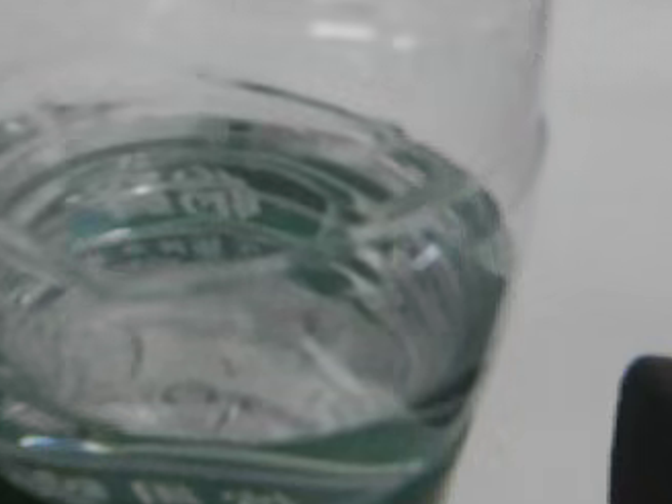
**Can you tell me the distance from the gripper's fingers to the bottle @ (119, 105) in metres? Digits only.**
0.178

